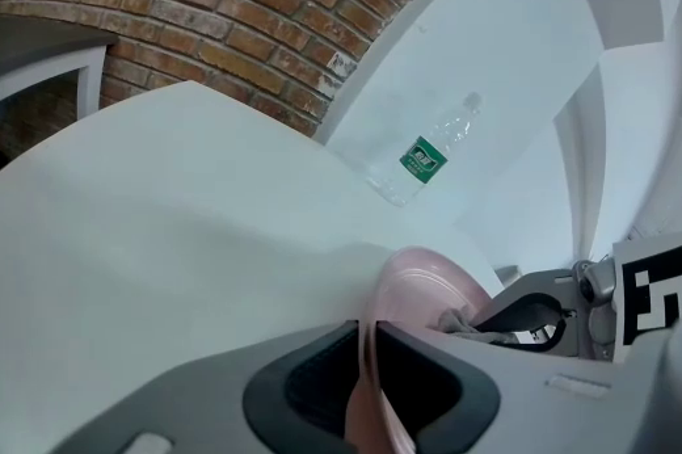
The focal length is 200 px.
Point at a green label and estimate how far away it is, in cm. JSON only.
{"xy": [421, 160], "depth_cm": 30.1}
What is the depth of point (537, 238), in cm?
119.7
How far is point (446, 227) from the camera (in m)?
0.493
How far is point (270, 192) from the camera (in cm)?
17.8
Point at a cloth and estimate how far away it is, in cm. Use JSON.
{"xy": [454, 323], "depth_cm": 16.5}
